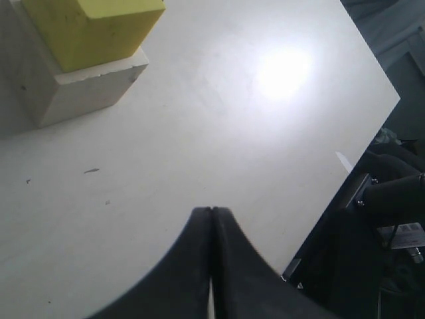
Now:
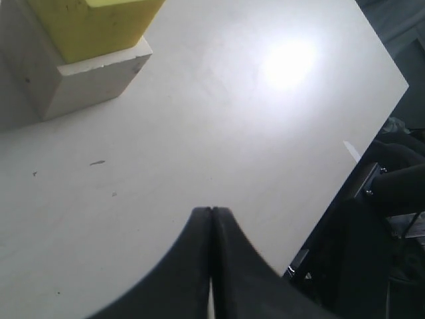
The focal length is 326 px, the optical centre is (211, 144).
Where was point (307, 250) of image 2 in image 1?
[300, 259]
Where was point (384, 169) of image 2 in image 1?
[376, 180]
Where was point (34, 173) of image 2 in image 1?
[28, 181]
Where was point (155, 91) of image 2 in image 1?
[150, 100]
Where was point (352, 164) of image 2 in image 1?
[344, 174]
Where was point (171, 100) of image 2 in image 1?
[167, 109]
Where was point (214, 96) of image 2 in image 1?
[209, 105]
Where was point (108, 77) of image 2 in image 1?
[105, 86]
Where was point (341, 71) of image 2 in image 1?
[334, 83]
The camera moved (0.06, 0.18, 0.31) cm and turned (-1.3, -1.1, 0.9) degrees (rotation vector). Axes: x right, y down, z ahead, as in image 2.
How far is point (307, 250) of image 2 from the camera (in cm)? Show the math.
Same point in image 1: (300, 259)
Lens distortion: small
Corrected for the turn = (300, 259) rotated by (1.3, 1.1, -0.9) degrees = (308, 250)
Parallax in x = 308 - 307 = 1 px, too small to triangulate
Estimated depth ≈ 45.0 cm
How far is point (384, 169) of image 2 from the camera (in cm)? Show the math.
Same point in image 1: (376, 180)
Lens distortion: small
Corrected for the turn = (376, 180) rotated by (1.3, 1.1, -0.9) degrees = (384, 170)
Parallax in y = 170 - 169 = 1 px, too small to triangulate
Estimated depth ≈ 52.6 cm
